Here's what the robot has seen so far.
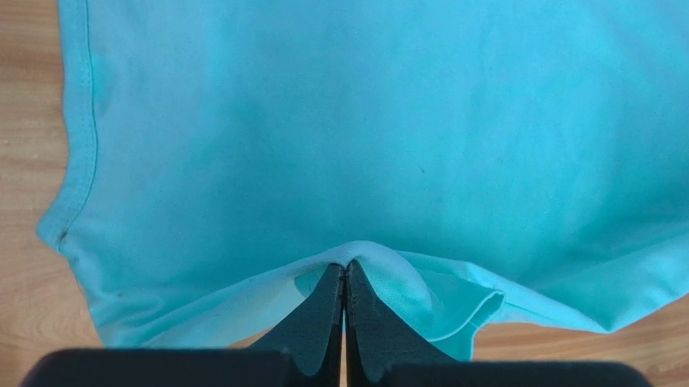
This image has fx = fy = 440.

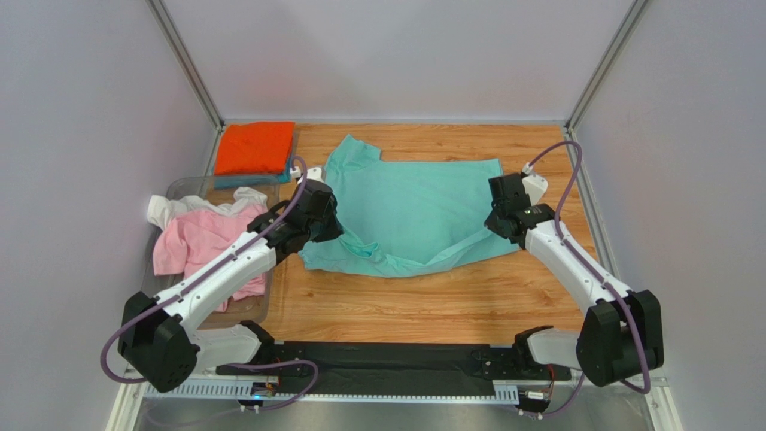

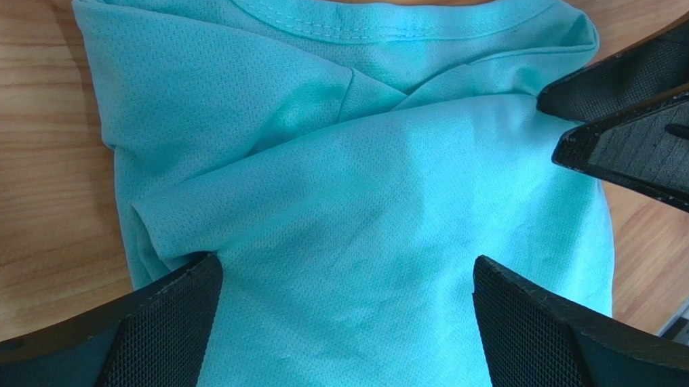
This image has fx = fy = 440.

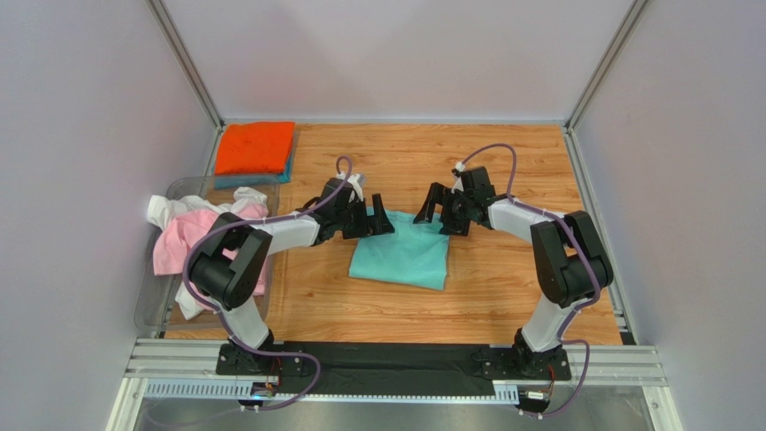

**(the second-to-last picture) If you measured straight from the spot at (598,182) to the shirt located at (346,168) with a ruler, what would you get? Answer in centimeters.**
16.2 cm

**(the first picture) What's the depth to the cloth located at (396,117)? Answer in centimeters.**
30.0 cm

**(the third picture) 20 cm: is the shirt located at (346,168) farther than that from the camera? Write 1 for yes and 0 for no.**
0

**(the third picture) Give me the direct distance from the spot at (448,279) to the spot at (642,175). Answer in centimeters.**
8.5 cm

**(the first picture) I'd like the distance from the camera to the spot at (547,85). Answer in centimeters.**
33.7 cm

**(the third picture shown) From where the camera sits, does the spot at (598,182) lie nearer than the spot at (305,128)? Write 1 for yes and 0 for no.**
0

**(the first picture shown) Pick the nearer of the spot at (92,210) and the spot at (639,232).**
the spot at (92,210)

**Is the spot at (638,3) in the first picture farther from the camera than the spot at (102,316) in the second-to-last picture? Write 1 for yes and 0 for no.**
1

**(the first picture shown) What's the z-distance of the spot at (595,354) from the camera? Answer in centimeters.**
38.7 cm

